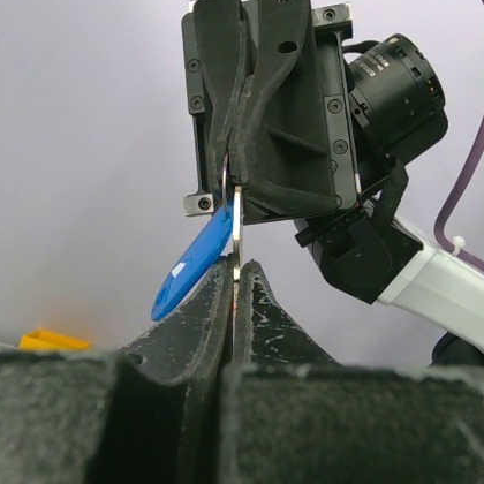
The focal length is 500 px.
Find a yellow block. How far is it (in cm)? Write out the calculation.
Pixel: (50, 339)
Edges: (21, 339), (77, 339)
Apparent size = 77 - 21 = 56 px
True size ~ 9.0 cm
Distance = focal length * true size / apparent size = 500 * 9.0 / 56 = 80.4 cm
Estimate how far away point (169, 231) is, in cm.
75.7
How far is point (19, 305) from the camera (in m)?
0.84
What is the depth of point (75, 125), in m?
0.70
